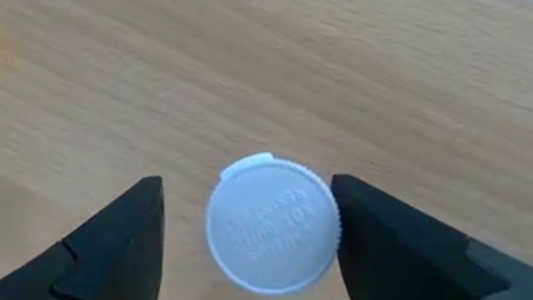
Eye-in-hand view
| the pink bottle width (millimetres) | 26 |
